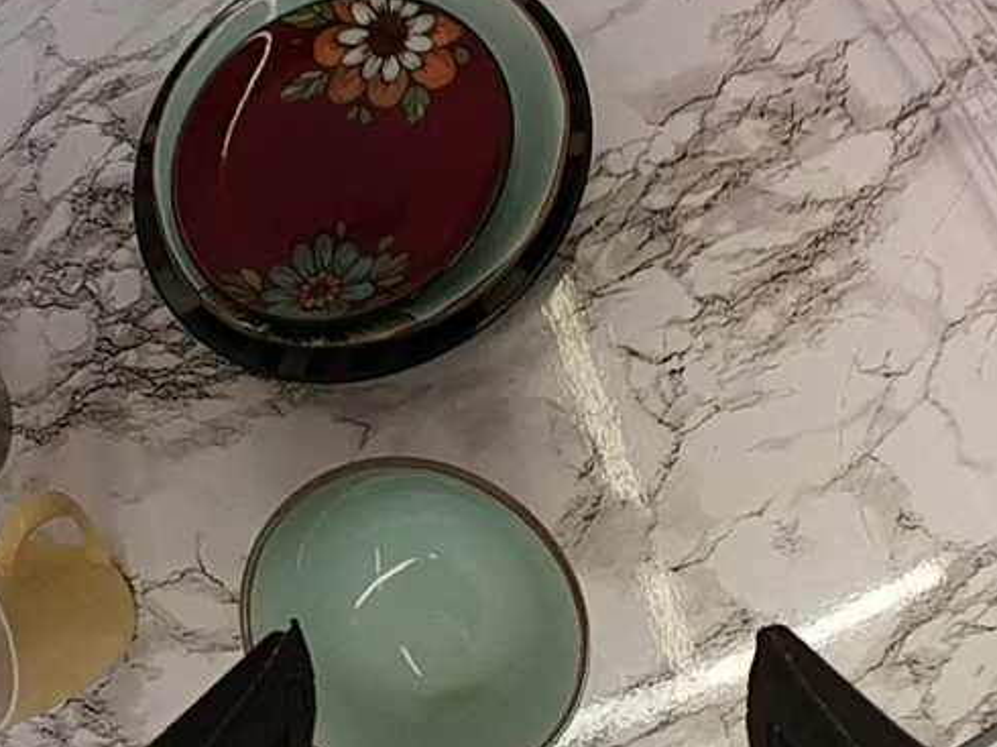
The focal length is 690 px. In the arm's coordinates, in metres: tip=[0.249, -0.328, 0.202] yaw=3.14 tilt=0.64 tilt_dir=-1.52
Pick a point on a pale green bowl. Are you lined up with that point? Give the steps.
Pale green bowl: pixel (438, 605)
Spot straight below the gripper: (547, 557)
Error right in the picture: about -0.046 m
Error up in the picture: about -0.028 m
Picture right, in the arm's axes = (cos(yaw), sin(yaw)) = (cos(3.14), sin(3.14)) = (-1.000, 0.002)
Picture up, in the arm's axes = (-sin(yaw), cos(yaw)) = (-0.002, -1.000)
Move = error right * picture right + error up * picture up = -0.046 * (-1.000, 0.002) + (-0.028) * (-0.002, -1.000) = (0.046, 0.028) m
Goal = tip + move = (0.249, -0.328) + (0.046, 0.028) = (0.295, -0.300) m
Distance to move = sqrt(0.046^2 + 0.028^2) = 0.054 m
Lined up (within 0.02 m)? 0.054 >= 0.02, so no
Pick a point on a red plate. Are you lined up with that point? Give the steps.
Red plate: pixel (348, 141)
Spot straight below the gripper: (547, 557)
Error right in the picture: about -0.085 m
Error up in the picture: about 0.170 m
Picture right, in the arm's axes = (cos(yaw), sin(yaw)) = (cos(3.14), sin(3.14)) = (-1.000, 0.002)
Picture up, in the arm's axes = (-sin(yaw), cos(yaw)) = (-0.002, -1.000)
Move = error right * picture right + error up * picture up = -0.085 * (-1.000, 0.002) + 0.170 * (-0.002, -1.000) = (0.085, -0.170) m
Goal = tip + move = (0.249, -0.328) + (0.085, -0.170) = (0.334, -0.498) m
Distance to move = sqrt(0.085^2 + (-0.170)^2) = 0.190 m
Lined up (within 0.02 m)? 0.190 >= 0.02, so no
